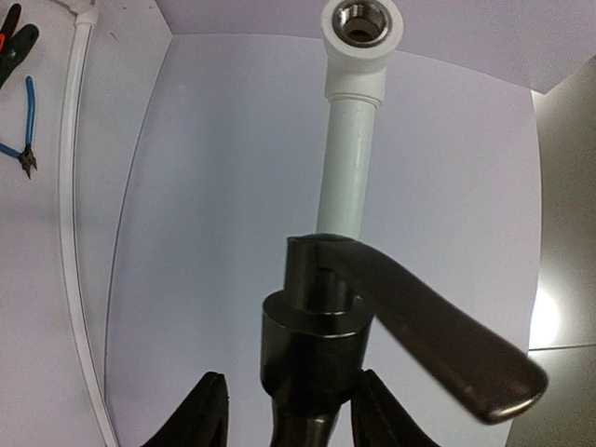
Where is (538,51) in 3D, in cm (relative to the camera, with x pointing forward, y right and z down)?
(48.7, 54.5, -38.0)

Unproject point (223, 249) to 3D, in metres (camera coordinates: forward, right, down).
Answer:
(0.588, -0.126, 0.047)

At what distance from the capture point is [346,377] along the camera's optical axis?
76 millimetres

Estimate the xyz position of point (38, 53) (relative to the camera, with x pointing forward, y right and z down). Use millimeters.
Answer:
(281, -325, -219)

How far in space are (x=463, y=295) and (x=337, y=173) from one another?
545mm

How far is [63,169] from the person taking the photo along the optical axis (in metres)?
0.388

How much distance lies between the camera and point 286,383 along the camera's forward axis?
77 millimetres

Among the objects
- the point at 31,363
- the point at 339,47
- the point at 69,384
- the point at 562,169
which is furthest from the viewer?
the point at 562,169

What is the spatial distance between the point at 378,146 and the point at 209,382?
1.959ft

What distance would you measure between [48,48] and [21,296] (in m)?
0.334

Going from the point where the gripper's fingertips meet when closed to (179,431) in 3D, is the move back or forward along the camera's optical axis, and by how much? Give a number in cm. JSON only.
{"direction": "back", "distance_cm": 3.3}

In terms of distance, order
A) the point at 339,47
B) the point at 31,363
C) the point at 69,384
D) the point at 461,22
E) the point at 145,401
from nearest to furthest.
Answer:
1. the point at 339,47
2. the point at 31,363
3. the point at 69,384
4. the point at 461,22
5. the point at 145,401

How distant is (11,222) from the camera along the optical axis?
0.974 ft

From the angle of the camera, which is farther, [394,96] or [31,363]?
[394,96]

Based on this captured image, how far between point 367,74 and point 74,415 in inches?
25.92

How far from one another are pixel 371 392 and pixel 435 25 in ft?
2.281

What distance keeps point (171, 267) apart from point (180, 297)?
0.195 ft

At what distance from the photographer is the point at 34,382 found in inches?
12.98

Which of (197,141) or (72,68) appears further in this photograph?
(197,141)

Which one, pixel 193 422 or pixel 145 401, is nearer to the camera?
pixel 193 422

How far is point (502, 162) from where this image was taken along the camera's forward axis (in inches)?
23.89

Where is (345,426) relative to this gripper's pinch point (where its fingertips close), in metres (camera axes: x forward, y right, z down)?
(0.448, 0.107, 0.347)

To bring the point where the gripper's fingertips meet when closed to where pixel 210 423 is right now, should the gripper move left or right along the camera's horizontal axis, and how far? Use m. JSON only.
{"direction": "left", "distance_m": 0.022}

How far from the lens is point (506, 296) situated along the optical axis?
1.877ft

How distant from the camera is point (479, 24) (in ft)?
1.588

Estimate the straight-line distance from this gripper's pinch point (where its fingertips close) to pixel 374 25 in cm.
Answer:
15.9

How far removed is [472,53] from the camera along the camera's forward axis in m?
0.577
